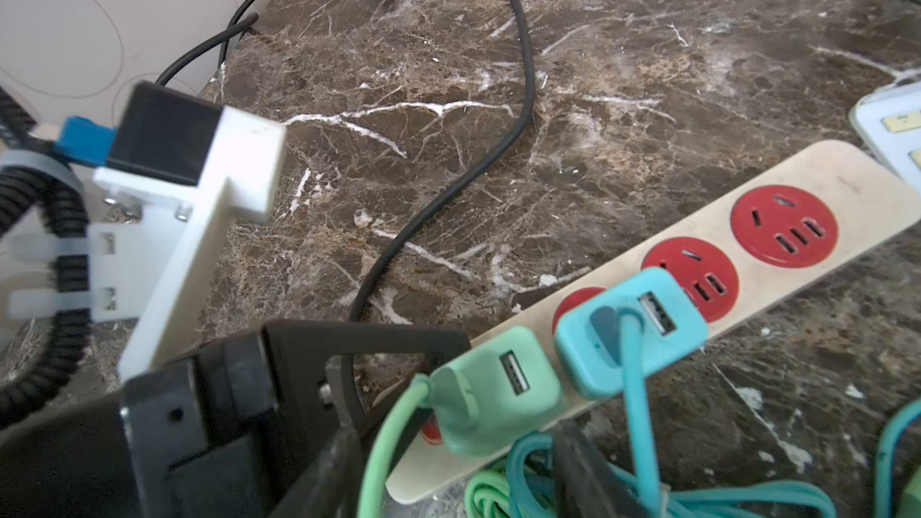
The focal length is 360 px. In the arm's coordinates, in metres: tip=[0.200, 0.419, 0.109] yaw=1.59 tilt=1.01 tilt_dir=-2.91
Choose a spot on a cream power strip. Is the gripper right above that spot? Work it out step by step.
Cream power strip: pixel (816, 182)
Spot straight below the gripper: (496, 446)
Error right in the picture ≈ 0.139 m
Error up in the picture ≈ 0.093 m
Picture right, in the arm's axes = (cos(yaw), sin(yaw)) = (cos(1.59), sin(1.59)) = (-0.019, 1.000)
Picture up, in the arm's axes = (-sin(yaw), cos(yaw)) = (-1.000, -0.019)
Move = error right × picture right + error up × picture up = 0.139 × (-0.019, 1.000) + 0.093 × (-1.000, -0.019) = (-0.096, 0.137) m
New position = tip + move = (0.200, 0.419) + (-0.096, 0.137) = (0.104, 0.556) m
Length of the move = √((-0.096)² + 0.137²) = 0.167 m
Lined up (within 0.02 m)? 0.167 ≥ 0.02, so no
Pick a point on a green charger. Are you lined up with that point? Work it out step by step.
Green charger: pixel (496, 390)
Spot straight below the gripper: (496, 446)
Error right in the picture ≈ 0.001 m
Error up in the picture ≈ 0.017 m
Picture right, in the arm's axes = (cos(yaw), sin(yaw)) = (cos(1.59), sin(1.59)) = (-0.019, 1.000)
Picture up, in the arm's axes = (-sin(yaw), cos(yaw)) = (-1.000, -0.019)
Move = error right × picture right + error up × picture up = 0.001 × (-0.019, 1.000) + 0.017 × (-1.000, -0.019) = (-0.017, 0.001) m
New position = tip + move = (0.200, 0.419) + (-0.017, 0.001) = (0.183, 0.420) m
Length of the move = √((-0.017)² + 0.001²) = 0.017 m
Lined up (within 0.02 m)? 0.017 < 0.02, so yes
